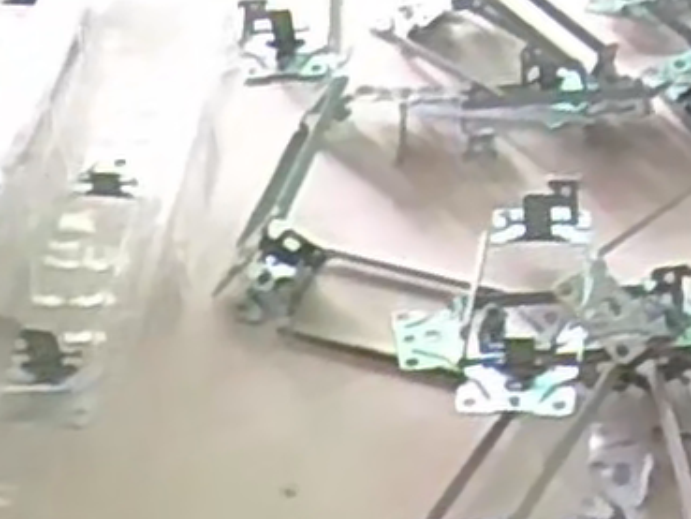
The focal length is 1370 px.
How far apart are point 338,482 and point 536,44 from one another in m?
0.18

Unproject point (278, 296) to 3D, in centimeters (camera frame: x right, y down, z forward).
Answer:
(-2.2, 1.2, 46.1)

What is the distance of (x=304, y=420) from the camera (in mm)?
436

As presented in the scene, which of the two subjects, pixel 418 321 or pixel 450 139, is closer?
pixel 418 321

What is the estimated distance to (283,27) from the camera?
1.747 feet

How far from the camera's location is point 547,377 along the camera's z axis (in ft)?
1.27

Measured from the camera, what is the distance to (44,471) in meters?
0.40

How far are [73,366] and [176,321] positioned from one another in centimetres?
4.2

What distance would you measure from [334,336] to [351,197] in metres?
0.06

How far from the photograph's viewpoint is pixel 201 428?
429 millimetres

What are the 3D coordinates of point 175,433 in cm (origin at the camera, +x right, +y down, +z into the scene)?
(-5.1, 5.2, 42.5)

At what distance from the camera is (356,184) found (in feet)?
1.60

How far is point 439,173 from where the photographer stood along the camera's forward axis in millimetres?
491

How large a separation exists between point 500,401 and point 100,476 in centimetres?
11.8

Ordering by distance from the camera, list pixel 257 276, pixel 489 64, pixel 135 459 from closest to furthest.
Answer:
pixel 135 459 < pixel 257 276 < pixel 489 64

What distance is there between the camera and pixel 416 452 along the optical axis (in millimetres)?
427

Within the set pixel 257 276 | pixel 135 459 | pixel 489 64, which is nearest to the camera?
pixel 135 459

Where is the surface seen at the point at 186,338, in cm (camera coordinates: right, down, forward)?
(-5.0, 2.5, 44.7)

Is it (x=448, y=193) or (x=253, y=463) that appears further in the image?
(x=448, y=193)

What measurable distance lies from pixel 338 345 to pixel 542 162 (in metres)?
0.10

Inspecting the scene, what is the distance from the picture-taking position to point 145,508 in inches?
15.90
